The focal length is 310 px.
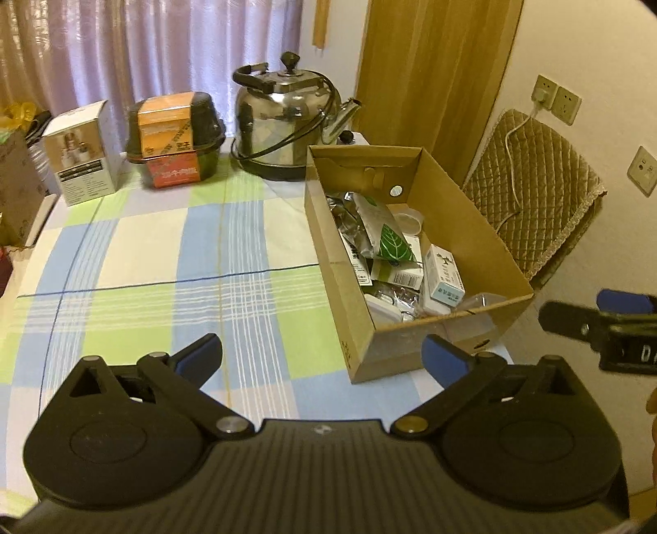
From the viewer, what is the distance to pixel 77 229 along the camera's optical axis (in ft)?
1.51

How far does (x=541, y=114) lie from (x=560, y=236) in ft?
1.21

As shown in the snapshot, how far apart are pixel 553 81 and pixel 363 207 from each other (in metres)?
0.74

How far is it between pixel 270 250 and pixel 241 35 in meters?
1.28

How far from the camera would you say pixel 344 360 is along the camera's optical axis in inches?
14.53

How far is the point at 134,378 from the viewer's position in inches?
3.08

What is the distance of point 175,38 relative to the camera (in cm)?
103.4

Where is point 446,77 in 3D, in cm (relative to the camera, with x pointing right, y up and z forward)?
(35.9, 54.0, 72.3)

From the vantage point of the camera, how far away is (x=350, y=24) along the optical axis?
0.66 metres

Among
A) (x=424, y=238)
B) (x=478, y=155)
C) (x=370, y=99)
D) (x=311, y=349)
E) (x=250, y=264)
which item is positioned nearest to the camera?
(x=311, y=349)

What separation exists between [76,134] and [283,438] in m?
0.65

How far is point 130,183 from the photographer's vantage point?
565mm

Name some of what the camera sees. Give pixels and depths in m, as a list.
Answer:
- checked tablecloth (164, 263): 0.439 m
- white carton (82, 151): 0.437 m
- green leaf (391, 242): 0.400 m
- stacked black bowl pack (175, 136): 0.475 m
- steel kettle (287, 123): 0.528 m
- open cardboard box (459, 192): 0.422 m

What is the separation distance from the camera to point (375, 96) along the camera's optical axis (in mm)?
738

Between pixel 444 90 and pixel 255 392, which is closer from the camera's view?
pixel 255 392

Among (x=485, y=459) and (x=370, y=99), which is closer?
(x=485, y=459)

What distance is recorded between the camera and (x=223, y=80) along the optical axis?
128.5 cm

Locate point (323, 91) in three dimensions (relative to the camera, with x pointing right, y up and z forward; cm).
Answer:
(0.1, 32.2, 51.3)
